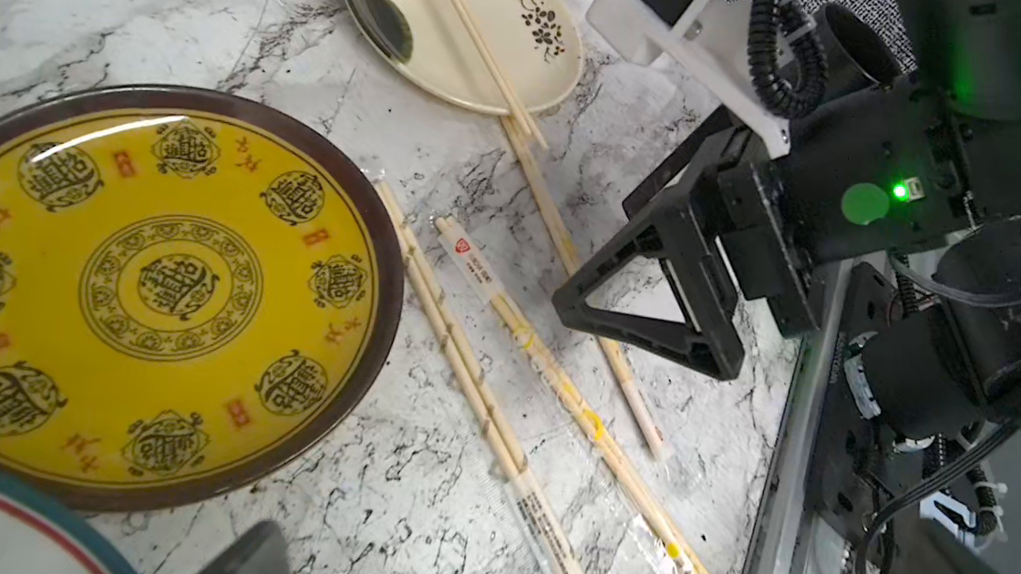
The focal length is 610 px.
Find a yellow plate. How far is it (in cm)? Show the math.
Pixel: (133, 273)
Opposite edges: (131, 87), (131, 507)
Size in the image = 507 - 87 = 420 px
True size ≈ 13.9 cm
Distance from the camera = focal length · true size / size in the image = 610 · 13.9 / 420 = 20.2 cm
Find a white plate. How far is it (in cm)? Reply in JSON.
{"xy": [522, 19], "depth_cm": 39.9}
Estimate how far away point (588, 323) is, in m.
0.237
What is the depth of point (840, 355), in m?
0.380
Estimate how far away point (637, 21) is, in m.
0.214
